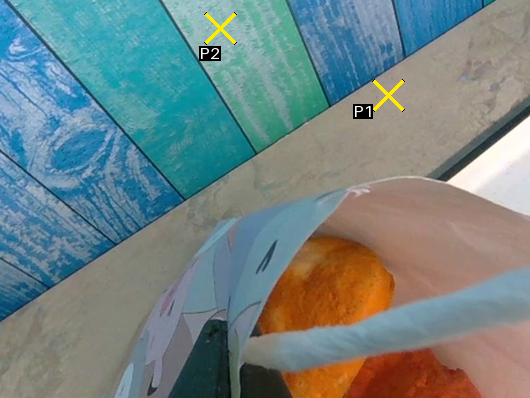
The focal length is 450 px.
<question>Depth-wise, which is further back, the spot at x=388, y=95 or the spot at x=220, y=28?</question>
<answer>I think the spot at x=388, y=95.</answer>
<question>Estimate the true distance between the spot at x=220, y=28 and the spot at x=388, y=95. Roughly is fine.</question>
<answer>They're about 7 inches apart.</answer>
